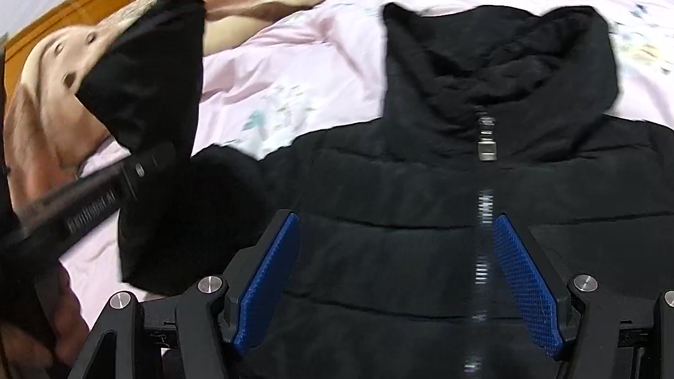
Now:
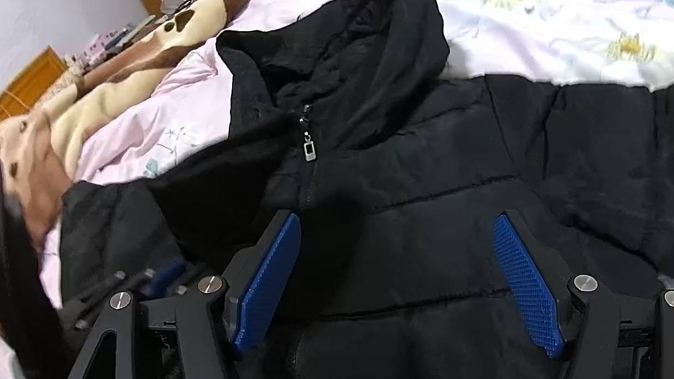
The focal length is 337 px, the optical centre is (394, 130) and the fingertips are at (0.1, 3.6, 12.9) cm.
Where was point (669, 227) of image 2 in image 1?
out of view
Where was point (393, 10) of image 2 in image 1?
[581, 40]
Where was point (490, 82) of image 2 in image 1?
[652, 128]
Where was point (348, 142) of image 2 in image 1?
[530, 152]
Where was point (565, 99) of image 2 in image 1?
out of view
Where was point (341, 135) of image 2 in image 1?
[524, 144]
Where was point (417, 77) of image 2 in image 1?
[596, 109]
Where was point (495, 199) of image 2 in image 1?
[657, 230]
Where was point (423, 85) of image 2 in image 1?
[600, 117]
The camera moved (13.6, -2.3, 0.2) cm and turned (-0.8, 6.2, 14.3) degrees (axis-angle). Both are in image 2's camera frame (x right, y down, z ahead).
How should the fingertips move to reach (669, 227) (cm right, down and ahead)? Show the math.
Match in image 1: out of view, so can't triangulate
Estimated depth ~ 14.3 cm
Right of the camera ~ 16.4 cm
Down from the camera ~ 5.7 cm
From the fingertips = (right, down, depth) - fingertips = (16.4, 5.7, 14.3) - (0.1, 3.6, 12.9) = (16.3, 2.1, 1.4) cm
Between the fingers? no
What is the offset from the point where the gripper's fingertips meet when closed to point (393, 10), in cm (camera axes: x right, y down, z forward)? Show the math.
Match in image 1: (581, 40)
Lens distortion: too large to triangulate
Estimated depth ~ 32.0 cm
Right of the camera ~ -0.1 cm
Down from the camera ~ -12.0 cm
From the fingertips = (right, down, depth) - fingertips = (-0.1, -12.0, 32.0) - (0.1, 3.6, 12.9) = (-0.2, -15.6, 19.1) cm
Between the fingers? no
